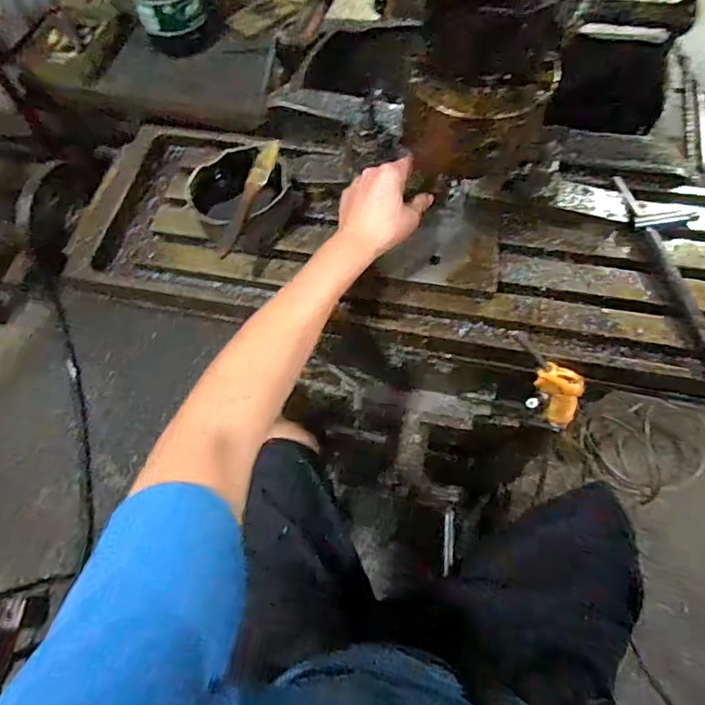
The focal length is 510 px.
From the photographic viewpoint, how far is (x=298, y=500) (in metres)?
0.67

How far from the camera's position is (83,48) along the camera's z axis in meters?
1.27

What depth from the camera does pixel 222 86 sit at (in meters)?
1.41

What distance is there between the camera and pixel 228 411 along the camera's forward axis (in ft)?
1.16

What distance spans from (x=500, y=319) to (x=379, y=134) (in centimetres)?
22.9

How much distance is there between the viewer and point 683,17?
32.5cm

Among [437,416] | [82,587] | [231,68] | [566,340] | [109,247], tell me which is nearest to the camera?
[82,587]

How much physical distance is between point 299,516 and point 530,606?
274mm

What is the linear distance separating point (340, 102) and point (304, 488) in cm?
49.7

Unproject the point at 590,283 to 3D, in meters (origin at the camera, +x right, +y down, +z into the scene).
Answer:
(0.246, -0.074, 0.526)

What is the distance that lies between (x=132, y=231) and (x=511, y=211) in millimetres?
448

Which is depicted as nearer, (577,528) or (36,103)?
(577,528)

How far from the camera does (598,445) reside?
52.38 inches

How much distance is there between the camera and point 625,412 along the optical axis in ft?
4.20

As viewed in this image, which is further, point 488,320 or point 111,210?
point 111,210

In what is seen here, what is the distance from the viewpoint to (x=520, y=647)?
57.3cm

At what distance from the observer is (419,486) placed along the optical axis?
661 mm

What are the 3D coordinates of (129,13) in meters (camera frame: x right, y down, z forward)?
(-0.615, -0.936, 1.268)

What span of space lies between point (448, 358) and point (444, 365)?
16mm

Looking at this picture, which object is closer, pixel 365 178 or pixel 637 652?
pixel 365 178

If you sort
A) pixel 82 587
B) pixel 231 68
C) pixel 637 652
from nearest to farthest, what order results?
pixel 82 587
pixel 637 652
pixel 231 68

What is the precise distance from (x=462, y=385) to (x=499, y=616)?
248mm

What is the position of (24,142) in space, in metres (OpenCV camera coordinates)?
(-1.065, -0.683, 1.536)
